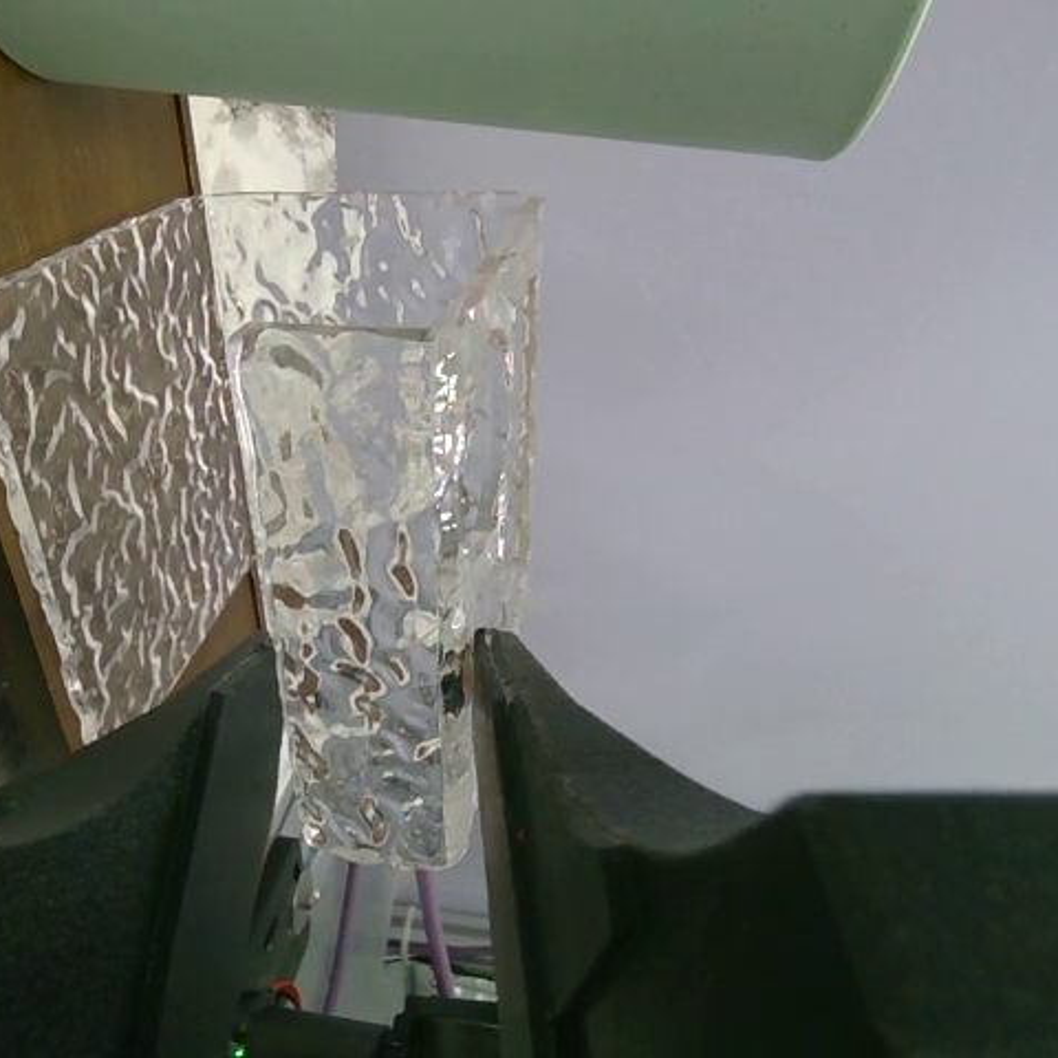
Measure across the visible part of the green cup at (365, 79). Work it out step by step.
Actual size ~ 12.2 cm
Endpoints: (58, 79), (891, 79)
Size in the image = 891 - 58 = 833 px
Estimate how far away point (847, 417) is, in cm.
45.6
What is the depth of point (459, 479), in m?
0.12
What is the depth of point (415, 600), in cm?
12.7
